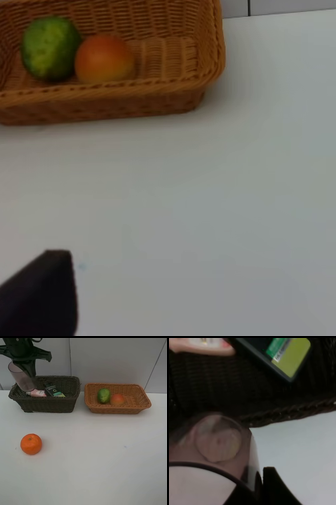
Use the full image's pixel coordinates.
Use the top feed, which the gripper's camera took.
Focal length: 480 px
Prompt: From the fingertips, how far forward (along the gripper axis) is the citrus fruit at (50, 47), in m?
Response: Approximately 0.409 m.

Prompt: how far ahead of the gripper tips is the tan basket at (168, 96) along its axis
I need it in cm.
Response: Approximately 37.1 cm.

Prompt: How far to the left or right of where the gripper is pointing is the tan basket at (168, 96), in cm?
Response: Left: 5.8 cm.

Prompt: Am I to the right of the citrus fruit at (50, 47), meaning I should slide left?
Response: Yes.

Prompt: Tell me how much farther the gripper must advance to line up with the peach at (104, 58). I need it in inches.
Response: Approximately 15.8 in.

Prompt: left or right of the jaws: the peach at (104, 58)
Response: Left.

